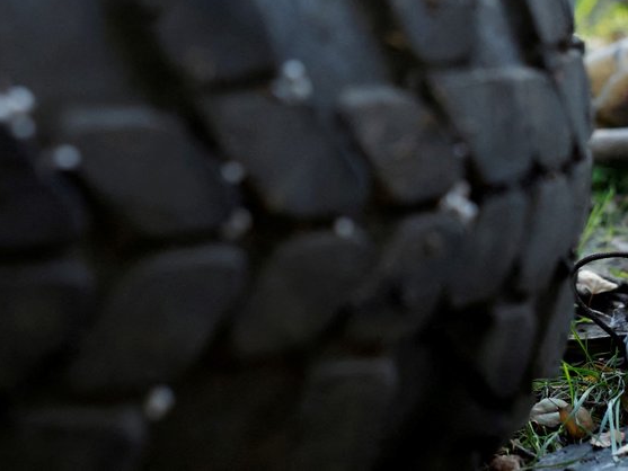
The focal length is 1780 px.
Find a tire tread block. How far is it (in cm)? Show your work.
Location: (158, 319)
Opposite edges: (77, 391), (237, 249)
Apparent size = √((237 − 77)² + (391 − 249)²) = 214 px
True size ≈ 8.5 cm
Depth = focal length × true size / apparent size = 1780 × 8.5 / 214 = 70.7 cm
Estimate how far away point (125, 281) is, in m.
0.700
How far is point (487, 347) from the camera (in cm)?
79.0
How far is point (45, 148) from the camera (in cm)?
69.0
